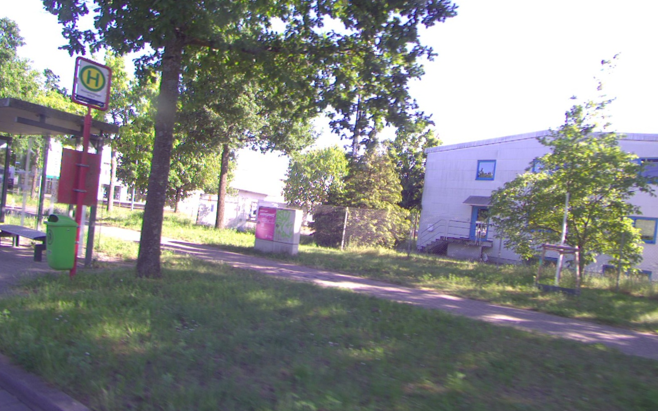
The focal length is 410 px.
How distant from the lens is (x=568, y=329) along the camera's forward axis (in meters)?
6.61

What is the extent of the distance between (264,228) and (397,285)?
16.4 ft

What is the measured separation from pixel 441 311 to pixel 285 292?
2664 mm

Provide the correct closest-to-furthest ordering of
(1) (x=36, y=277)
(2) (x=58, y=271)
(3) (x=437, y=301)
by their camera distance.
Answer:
(2) (x=58, y=271), (1) (x=36, y=277), (3) (x=437, y=301)

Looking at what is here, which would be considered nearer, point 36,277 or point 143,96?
point 36,277

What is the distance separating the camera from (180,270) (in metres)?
7.81

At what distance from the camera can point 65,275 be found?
573 cm

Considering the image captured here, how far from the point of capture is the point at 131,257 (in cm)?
872

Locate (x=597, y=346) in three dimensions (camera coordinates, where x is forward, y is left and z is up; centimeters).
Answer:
(541, -366, -185)

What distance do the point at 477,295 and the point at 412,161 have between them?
23.1 metres

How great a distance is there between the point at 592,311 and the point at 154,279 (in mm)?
8463

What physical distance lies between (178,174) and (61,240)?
3170cm

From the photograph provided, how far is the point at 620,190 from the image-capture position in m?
13.1

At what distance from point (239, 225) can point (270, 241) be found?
8.15m

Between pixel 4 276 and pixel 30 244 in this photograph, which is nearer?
pixel 4 276

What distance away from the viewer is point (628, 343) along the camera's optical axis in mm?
6140

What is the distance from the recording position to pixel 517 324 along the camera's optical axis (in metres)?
6.58

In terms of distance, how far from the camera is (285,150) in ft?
51.6

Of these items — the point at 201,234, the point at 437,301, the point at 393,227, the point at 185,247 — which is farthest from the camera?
the point at 393,227

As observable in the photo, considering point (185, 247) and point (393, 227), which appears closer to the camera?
point (185, 247)

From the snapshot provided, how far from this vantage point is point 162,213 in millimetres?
6682

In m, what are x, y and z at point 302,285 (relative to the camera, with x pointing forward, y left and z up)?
(7.48, 0.49, -1.41)

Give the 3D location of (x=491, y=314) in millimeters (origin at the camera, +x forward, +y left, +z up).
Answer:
(7232, -2937, -1892)
